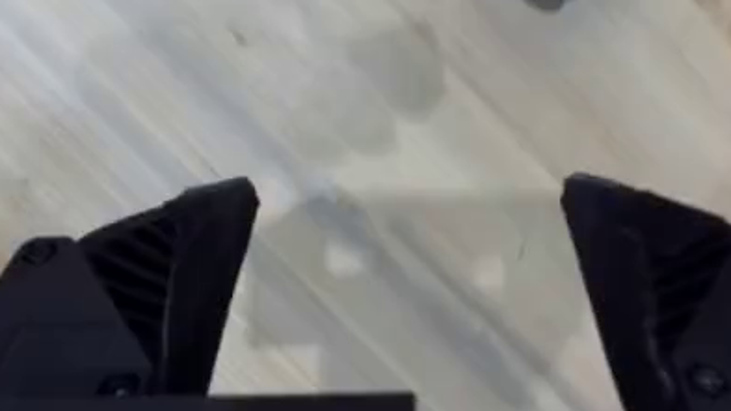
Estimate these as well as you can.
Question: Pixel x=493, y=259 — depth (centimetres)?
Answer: Roughly 39.4 centimetres.

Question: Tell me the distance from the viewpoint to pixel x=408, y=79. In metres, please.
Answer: Roughly 0.385 metres.

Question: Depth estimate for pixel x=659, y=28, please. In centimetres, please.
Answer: Roughly 38.9 centimetres.

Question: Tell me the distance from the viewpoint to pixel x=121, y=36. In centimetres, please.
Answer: Roughly 37.7 centimetres.

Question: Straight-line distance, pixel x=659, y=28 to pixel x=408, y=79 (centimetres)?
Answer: Roughly 15.4 centimetres.

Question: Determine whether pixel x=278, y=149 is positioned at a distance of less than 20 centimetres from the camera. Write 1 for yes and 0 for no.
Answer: 0

